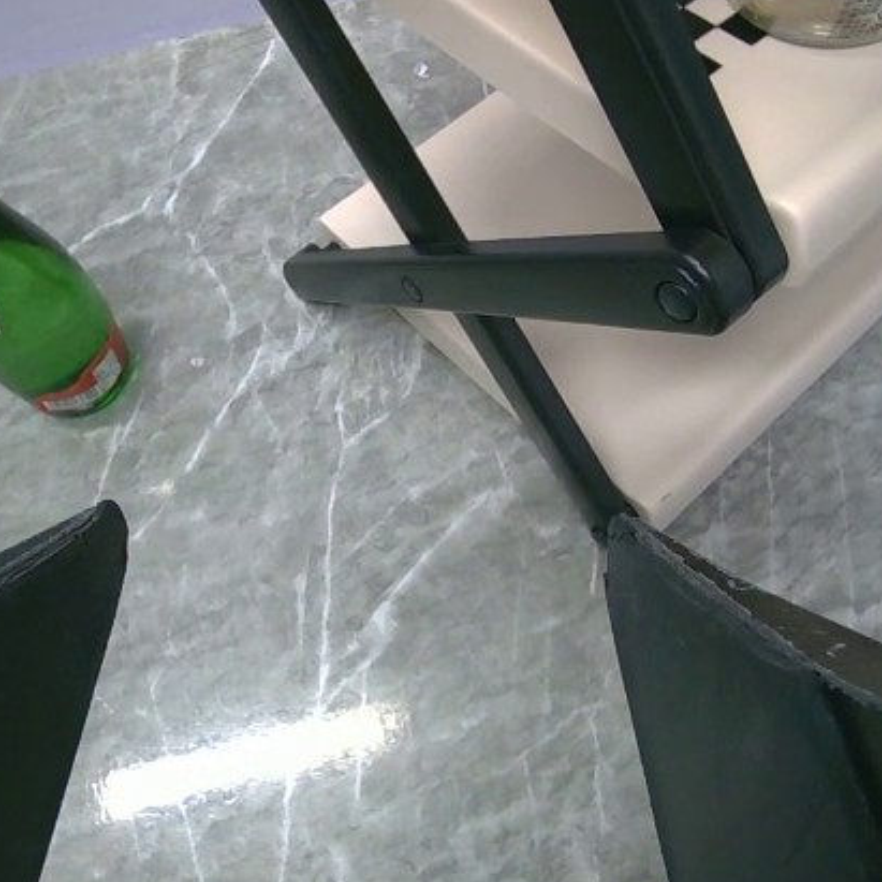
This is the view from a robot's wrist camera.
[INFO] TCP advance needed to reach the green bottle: 20.0 centimeters.
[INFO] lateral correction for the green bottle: Left.
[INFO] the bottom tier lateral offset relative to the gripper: Right by 13.5 centimeters.
